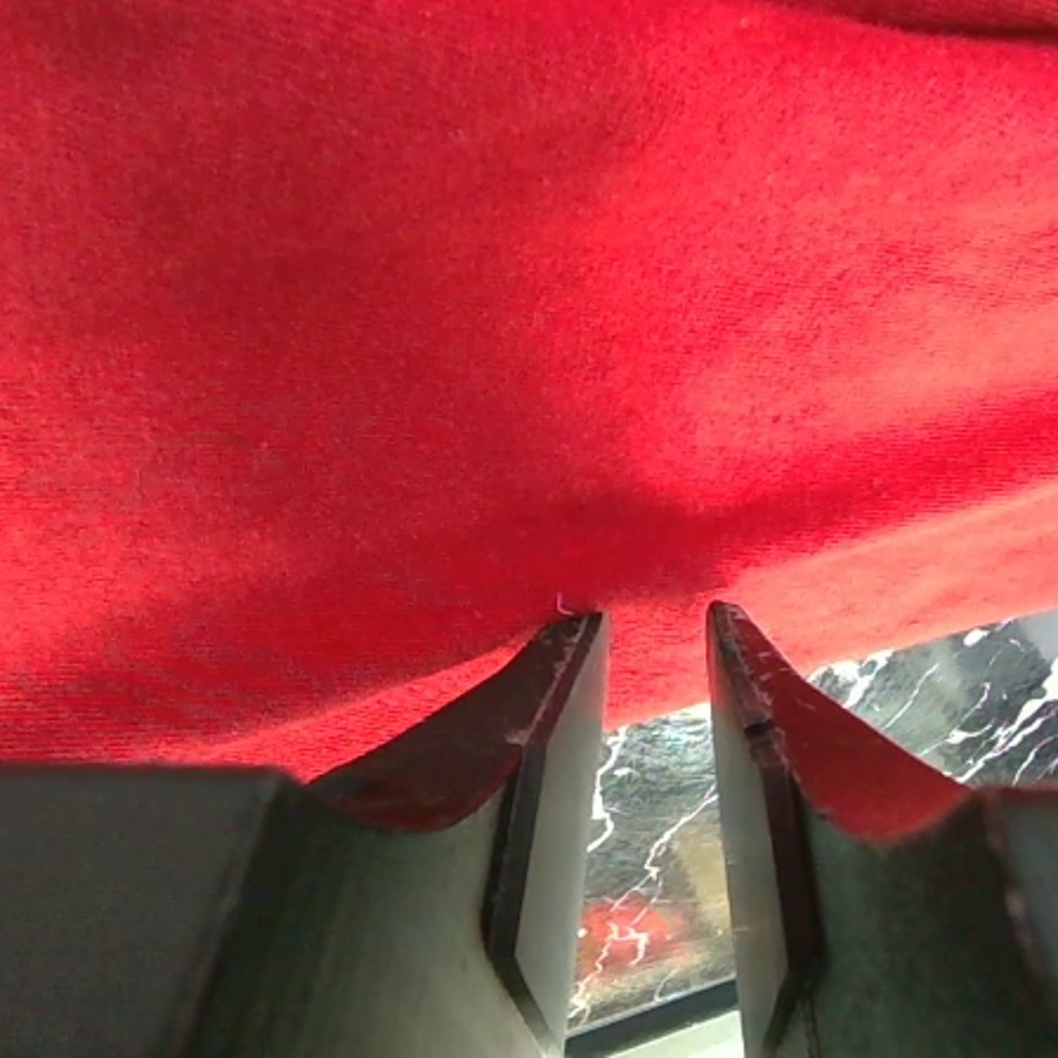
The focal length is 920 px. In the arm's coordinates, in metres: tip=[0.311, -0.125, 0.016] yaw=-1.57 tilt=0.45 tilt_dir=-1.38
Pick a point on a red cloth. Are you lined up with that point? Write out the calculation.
Red cloth: at (393, 289)
Going straight down, the gripper lands at: (649, 617)
Gap right in the picture ~ -0.028 m
Gap up in the picture ~ 0.069 m
Picture right, in the arm's axes = (cos(yaw), sin(yaw)) = (cos(-1.57), sin(-1.57)) = (0.001, -1.000)
Picture up, in the arm's axes = (-sin(yaw), cos(yaw)) = (1.000, 0.001)
Move = gap right * picture right + gap up * picture up = -0.028 * (0.001, -1.000) + 0.069 * (1.000, 0.001) = (0.069, 0.028) m
New position = tip + move = (0.311, -0.125) + (0.069, 0.028) = (0.380, -0.097) m
Length of the move = sqrt(0.069**2 + 0.028**2) = 0.074 m
Lined up (within 0.02 m)? 0.074 >= 0.02, so no
